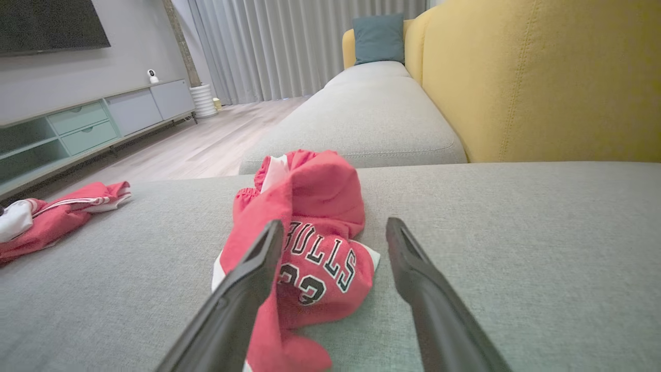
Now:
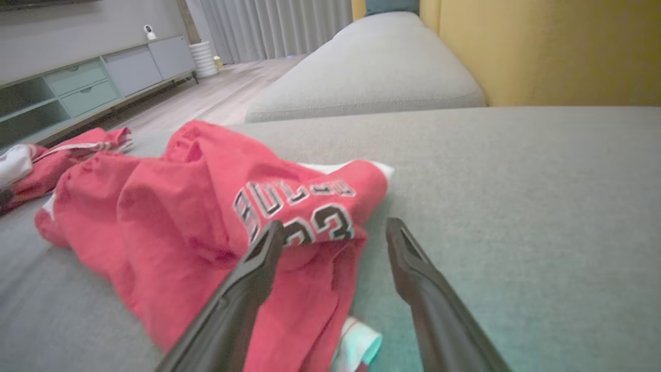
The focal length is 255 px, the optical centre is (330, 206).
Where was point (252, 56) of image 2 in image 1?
[250, 98]
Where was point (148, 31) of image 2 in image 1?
[152, 75]
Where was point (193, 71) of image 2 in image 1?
[192, 111]
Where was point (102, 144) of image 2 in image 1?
[101, 199]
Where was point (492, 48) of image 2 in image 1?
[467, 104]
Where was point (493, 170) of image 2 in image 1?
[462, 236]
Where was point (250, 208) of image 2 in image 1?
hidden
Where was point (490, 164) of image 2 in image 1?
[460, 229]
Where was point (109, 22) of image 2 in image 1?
[114, 67]
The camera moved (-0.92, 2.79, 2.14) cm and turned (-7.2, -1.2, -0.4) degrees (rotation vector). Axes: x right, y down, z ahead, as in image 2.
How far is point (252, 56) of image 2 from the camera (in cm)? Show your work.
In image 1: (250, 98)
Lens distortion: small
Corrected for the turn = (250, 98) rotated by (7.2, 1.2, 0.4) degrees = (252, 58)
Disparity in y = 58 - 56 = 2 px, too small to triangulate
Depth ≈ 351.8 cm
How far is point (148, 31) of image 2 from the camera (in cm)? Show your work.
In image 1: (152, 75)
Lens distortion: too large to triangulate
Depth ≈ 248.0 cm
